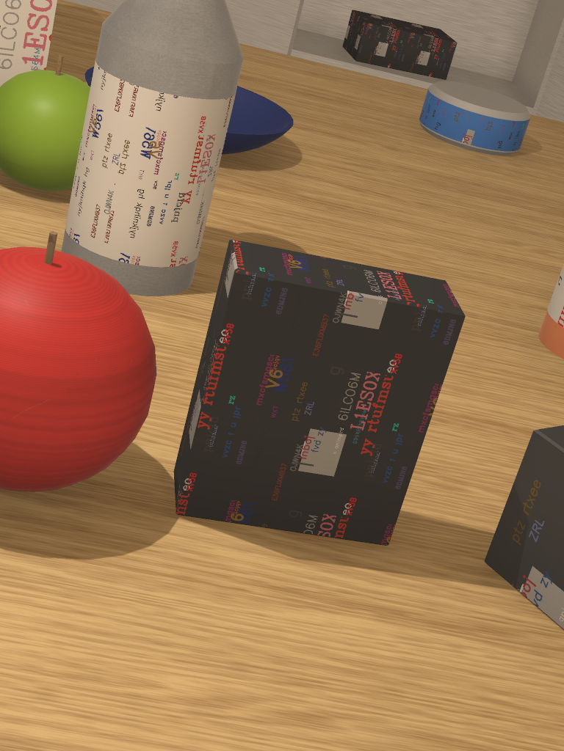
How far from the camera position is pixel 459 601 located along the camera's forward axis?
42.6cm

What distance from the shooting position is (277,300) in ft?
1.30

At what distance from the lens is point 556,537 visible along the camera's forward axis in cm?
42.4

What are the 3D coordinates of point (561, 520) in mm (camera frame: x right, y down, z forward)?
(93, 48, 422)

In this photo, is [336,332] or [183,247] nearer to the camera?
[336,332]

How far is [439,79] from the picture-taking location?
201.2cm

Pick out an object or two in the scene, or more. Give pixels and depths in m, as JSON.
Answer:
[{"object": "can", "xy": [474, 118], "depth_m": 0.983}]

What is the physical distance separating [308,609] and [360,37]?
1681 millimetres

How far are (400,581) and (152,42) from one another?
0.843 ft

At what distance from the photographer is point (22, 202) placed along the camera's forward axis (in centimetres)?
65.8

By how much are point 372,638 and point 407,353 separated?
91 millimetres

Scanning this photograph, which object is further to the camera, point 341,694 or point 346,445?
point 346,445

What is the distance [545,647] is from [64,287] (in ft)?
0.63

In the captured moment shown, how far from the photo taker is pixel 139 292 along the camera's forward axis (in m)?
0.59

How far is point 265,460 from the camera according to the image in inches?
16.68

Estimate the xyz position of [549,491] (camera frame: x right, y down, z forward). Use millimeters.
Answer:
(89, 39, 425)

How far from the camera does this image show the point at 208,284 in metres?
0.62

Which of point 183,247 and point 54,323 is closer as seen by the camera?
point 54,323
